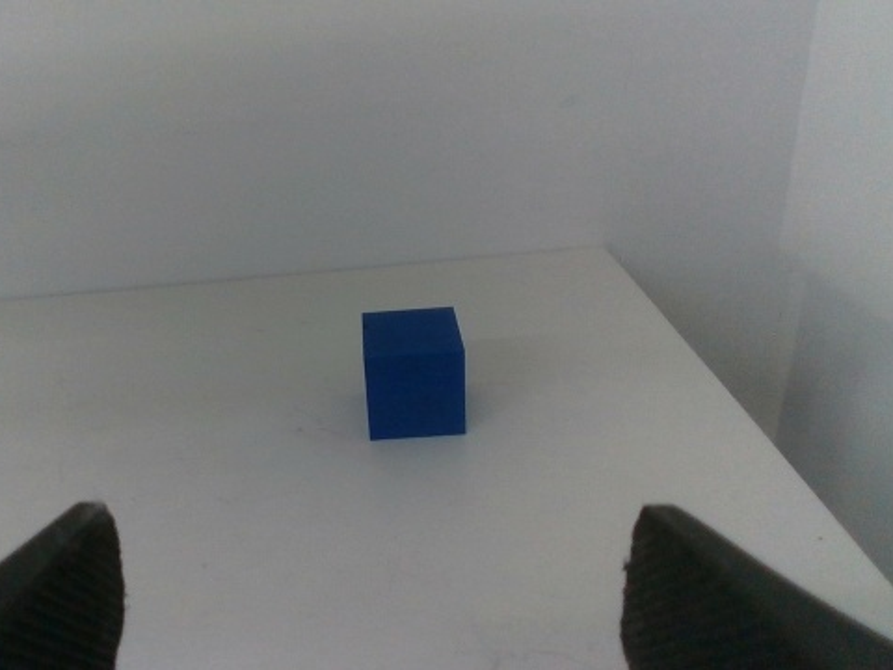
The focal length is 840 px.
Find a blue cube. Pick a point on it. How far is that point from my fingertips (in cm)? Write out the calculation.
Where the fingertips would meet: pixel (378, 557), depth ~ 11.9 cm
Blue cube: pixel (412, 335), depth ~ 44.4 cm
Ahead = object depth - fingertip depth = 44.4 - 11.9 = 32.5 cm
Right of the fingertips ~ 3.6 cm
Down from the fingertips ~ -3.0 cm
Straight-line distance = sqrt(ahead**2 + right**2 + down**2) = sqrt(32.5**2 + 3.6**2 + (-3.0)**2) = 32.8 cm
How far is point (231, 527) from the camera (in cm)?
39.4
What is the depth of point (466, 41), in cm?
59.6
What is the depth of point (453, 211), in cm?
65.5
